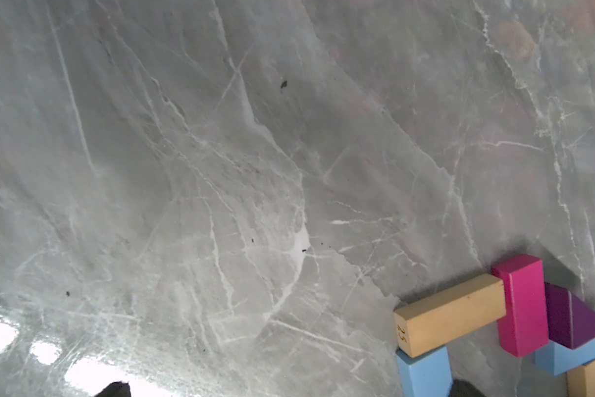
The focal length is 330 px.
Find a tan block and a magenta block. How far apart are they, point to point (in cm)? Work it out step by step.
Tan block: at (449, 318), depth ≈ 20.5 cm
Magenta block: at (521, 305), depth ≈ 22.3 cm
Gap across the image ≈ 5.7 cm
Depth gap = 22.3 − 20.5 = 1.8 cm
Distance = √(gap across the image² + depth gap²) = √(5.7² + 1.8²) = 6.0 cm
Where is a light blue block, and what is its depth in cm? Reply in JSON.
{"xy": [424, 396], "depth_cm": 20.6}
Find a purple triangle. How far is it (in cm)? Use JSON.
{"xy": [574, 323], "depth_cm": 22.0}
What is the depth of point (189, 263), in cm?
16.7
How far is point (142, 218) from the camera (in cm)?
15.9
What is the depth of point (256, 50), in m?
0.17
